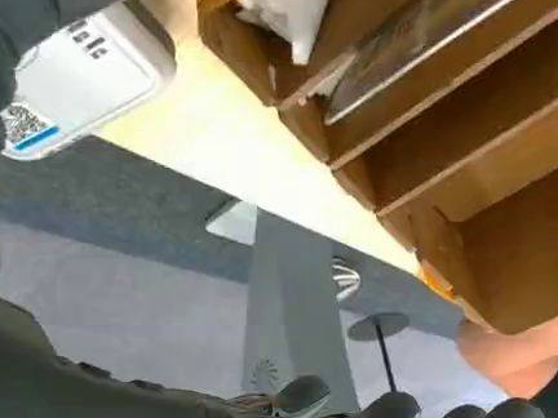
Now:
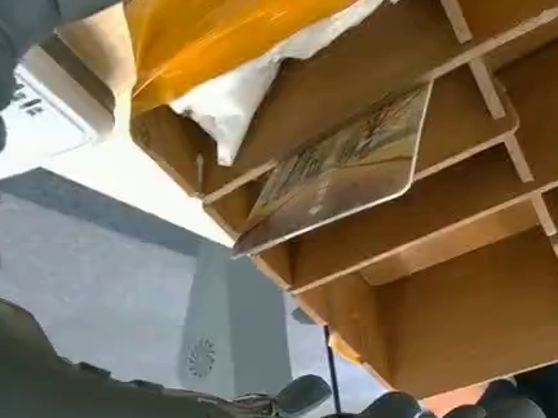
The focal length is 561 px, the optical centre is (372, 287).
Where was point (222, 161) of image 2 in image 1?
[297, 60]
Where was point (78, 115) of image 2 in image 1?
[141, 55]
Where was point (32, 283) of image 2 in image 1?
[96, 324]
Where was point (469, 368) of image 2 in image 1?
out of view
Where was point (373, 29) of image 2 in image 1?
out of view
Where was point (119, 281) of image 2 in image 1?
[177, 315]
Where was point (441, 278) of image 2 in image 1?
[528, 201]
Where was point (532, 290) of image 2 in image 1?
out of view
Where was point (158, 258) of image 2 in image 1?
[212, 288]
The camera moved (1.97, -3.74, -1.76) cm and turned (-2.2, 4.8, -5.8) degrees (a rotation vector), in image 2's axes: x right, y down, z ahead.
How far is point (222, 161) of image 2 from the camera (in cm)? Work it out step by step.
Match in image 1: (297, 60)
Lens distortion: small
With the camera's turn undone = (297, 60) rotated by (2.2, -4.8, 5.8) degrees = (272, 22)
Shift in y = 22 - 161 = -139 px
Pixels from centre = 22 - 287 = -265 px
Depth = (focal length * move down - pixels from centre * move ahead) / shift = (561 * (-3.74) - (-265) * (-1.76)) / (-139) = (-2098.14 - 466.4) / (-139) = -2564.54 / (-139) = 18.4 cm
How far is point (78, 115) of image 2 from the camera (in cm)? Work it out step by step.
Match in image 1: (141, 55)
Lens distortion: small
With the camera's turn undone = (141, 55) rotated by (2.2, -4.8, 5.8) degrees = (107, -6)
Shift in y = -6 - 115 = -121 px
Pixels from centre = -6 - 287 = -293 px
Depth = (focal length * move down - pixels from centre * move ahead) / shift = (561 * (-3.74) - (-293) * (-1.76)) / (-121) = (-2098.14 - 515.68) / (-121) = -2613.82 / (-121) = 21.6 cm
